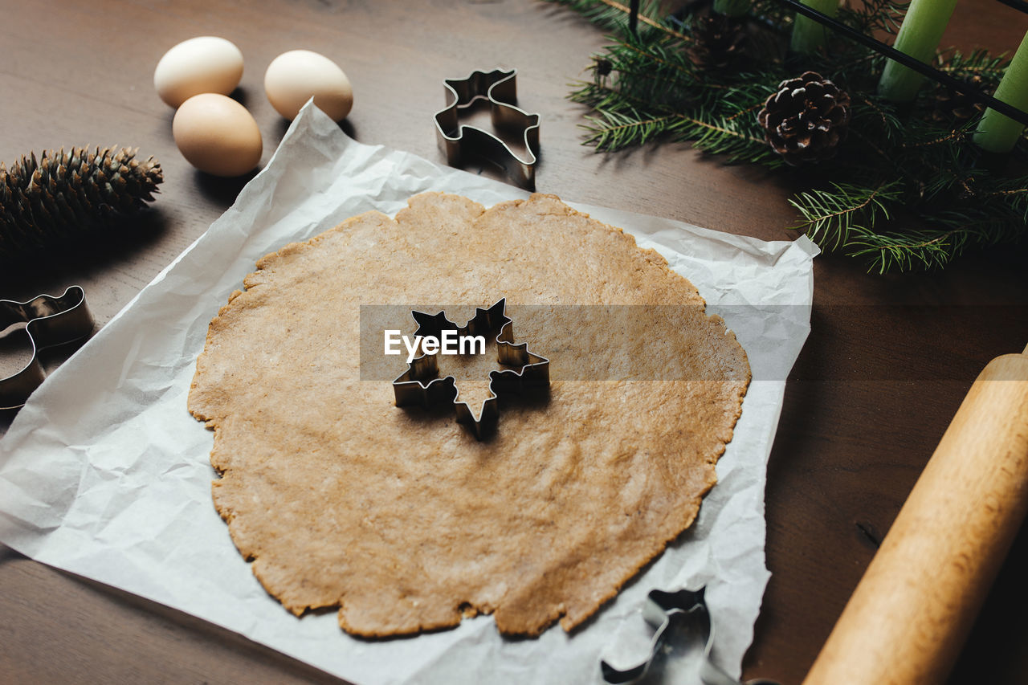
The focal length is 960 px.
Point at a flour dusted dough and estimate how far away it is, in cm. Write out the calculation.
Position in the image: (424, 469)
Edges: (214, 440), (740, 407)
Apparent size = sqrt((740 - 214)**2 + (440 - 407)**2) = 527 px
True size ~ 25.9 cm
Distance = focal length * true size / apparent size = 960 * 25.9 / 527 = 47.2 cm
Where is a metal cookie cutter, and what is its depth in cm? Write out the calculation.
Position in the image: (499, 380)
Edges: (393, 384), (547, 359)
Apparent size = sqrt((547 - 393)**2 + (384 - 359)**2) = 156 px
True size ~ 7.8 cm
Distance = focal length * true size / apparent size = 960 * 7.8 / 156 = 48.0 cm
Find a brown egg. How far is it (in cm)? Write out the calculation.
Position in the image: (197, 69)
Edges: (153, 83), (242, 55)
Apparent size = sqrt((242 - 153)**2 + (83 - 55)**2) = 93 px
True size ~ 5.8 cm
Distance = focal length * true size / apparent size = 960 * 5.8 / 93 = 59.9 cm
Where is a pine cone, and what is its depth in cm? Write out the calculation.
Position in the image: (806, 118)
Edges: (778, 153), (834, 83)
Apparent size = sqrt((834 - 778)**2 + (153 - 83)**2) = 90 px
True size ~ 5.1 cm
Distance = focal length * true size / apparent size = 960 * 5.1 / 90 = 54.4 cm
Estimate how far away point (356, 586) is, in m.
0.433
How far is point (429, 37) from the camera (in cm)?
66.8
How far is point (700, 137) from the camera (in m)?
0.598
